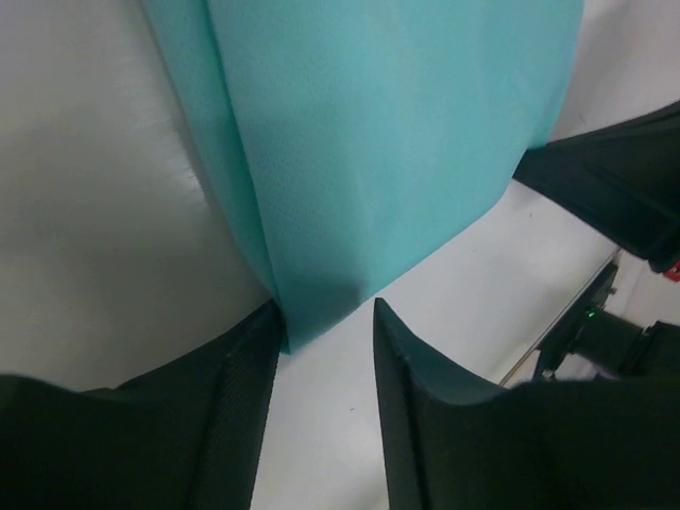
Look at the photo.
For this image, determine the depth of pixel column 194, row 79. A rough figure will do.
88 mm
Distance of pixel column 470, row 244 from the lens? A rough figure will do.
236 mm
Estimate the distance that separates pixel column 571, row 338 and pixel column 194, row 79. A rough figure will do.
500 mm
